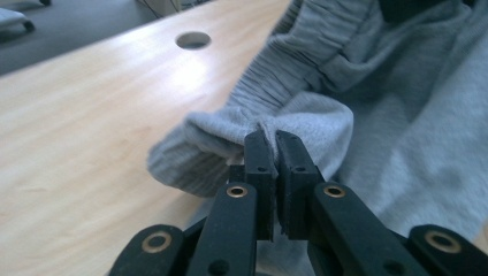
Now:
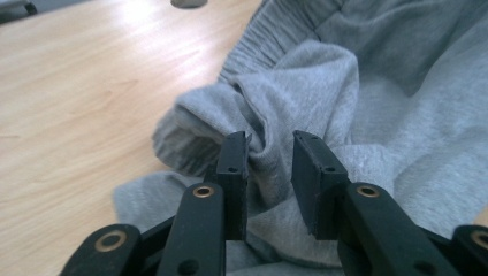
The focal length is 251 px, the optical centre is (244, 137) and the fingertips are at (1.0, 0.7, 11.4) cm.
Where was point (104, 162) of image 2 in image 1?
[126, 214]
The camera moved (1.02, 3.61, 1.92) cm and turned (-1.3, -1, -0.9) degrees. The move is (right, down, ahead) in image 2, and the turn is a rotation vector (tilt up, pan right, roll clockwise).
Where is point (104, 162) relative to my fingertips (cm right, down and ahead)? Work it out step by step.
Same point in image 1: (126, 214)
Lens distortion: small
Corrected for the turn = (126, 214) rotated by (1.3, 1, 0.9) degrees = (131, 205)
Shift in y = 205 - 162 = 43 px
Pixels from centre = 205 - 137 = 68 px
Depth = (focal length * move down - pixels from centre * move ahead) / shift = (251 * 3.61 - 68 * 1.92) / 43 = (906.11 - 130.56) / 43 = 775.55 / 43 = 18.0 cm
Right of the camera: about -10.2 cm
Down from the camera: about 1.8 cm
From the fingertips = (right, down, depth) - fingertips = (-10.2, 1.8, 18.0) - (1.0, 0.7, 11.4) = (-11.2, 1.1, 6.6) cm
Between the fingers? no
